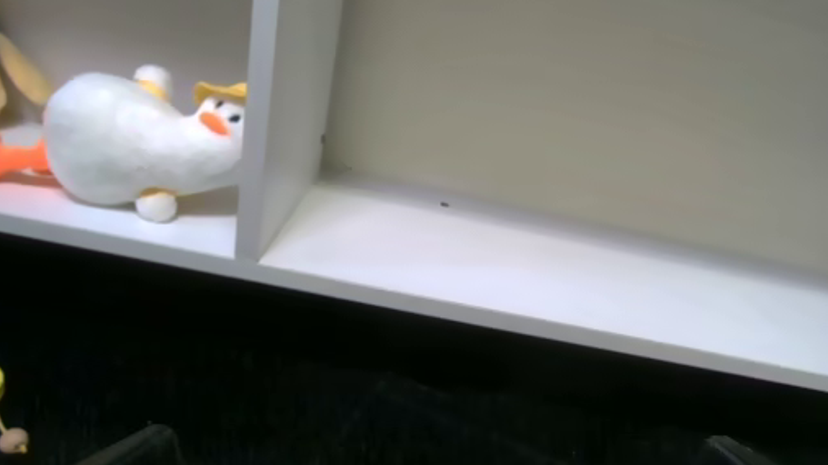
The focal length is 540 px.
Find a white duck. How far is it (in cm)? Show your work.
Position in the image: (125, 153)
Opposite edges: (82, 198), (106, 75)
Size in the image = √((106 - 82)² + (198 - 75)²) = 125 px
Real size ≈ 7.0 cm
Distance from the camera = focal length · real size / size in the image = 540 · 7.0 / 125 = 30.2 cm
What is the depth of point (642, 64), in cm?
44.1
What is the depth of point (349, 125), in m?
0.460
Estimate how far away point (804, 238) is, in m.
0.507
